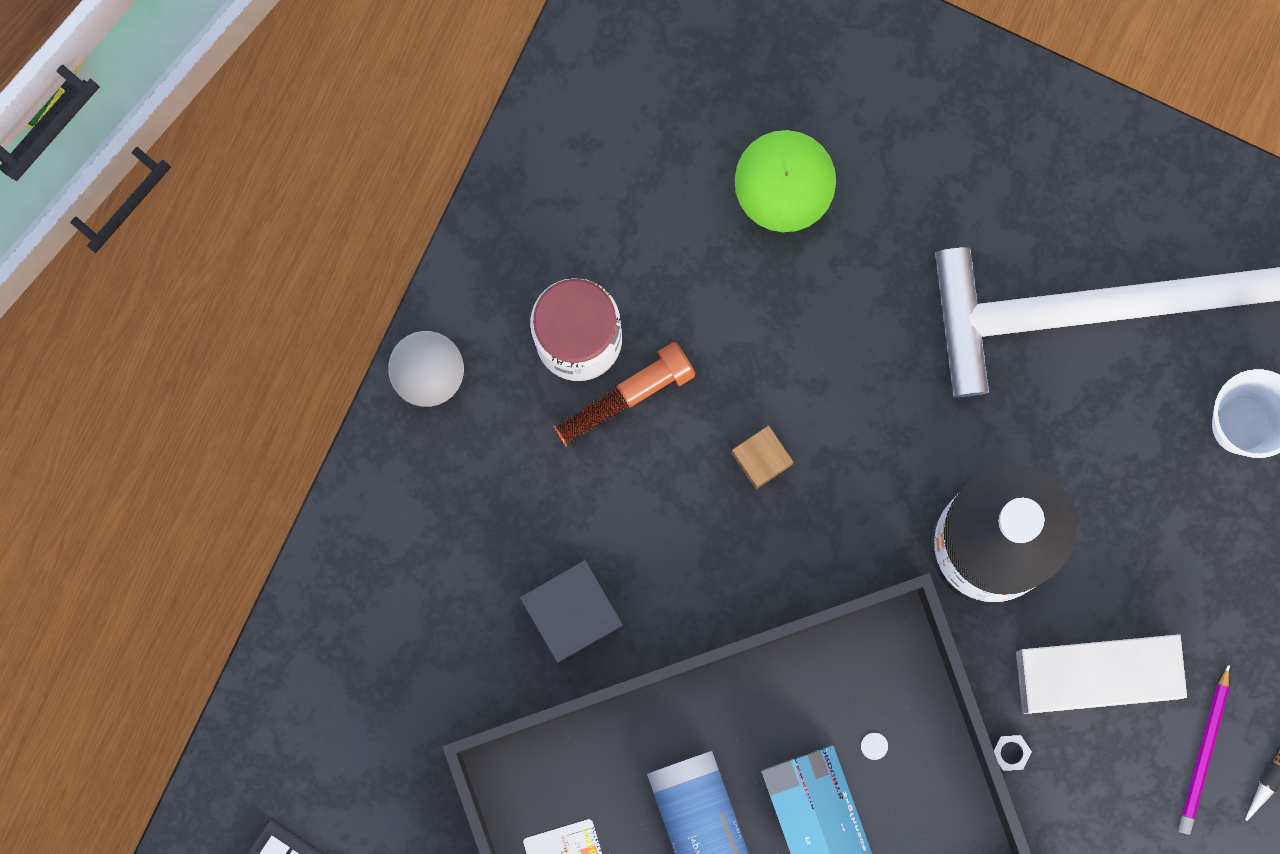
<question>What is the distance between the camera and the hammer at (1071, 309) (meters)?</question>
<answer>3.22 m</answer>
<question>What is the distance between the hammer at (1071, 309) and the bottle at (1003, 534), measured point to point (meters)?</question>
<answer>0.34 m</answer>
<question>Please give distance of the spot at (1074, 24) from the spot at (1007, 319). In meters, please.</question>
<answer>0.88 m</answer>
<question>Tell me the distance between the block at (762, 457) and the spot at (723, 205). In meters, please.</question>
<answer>0.20 m</answer>
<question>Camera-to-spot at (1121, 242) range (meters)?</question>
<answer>3.25 m</answer>
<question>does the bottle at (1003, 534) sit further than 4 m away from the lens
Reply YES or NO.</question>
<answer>NO</answer>
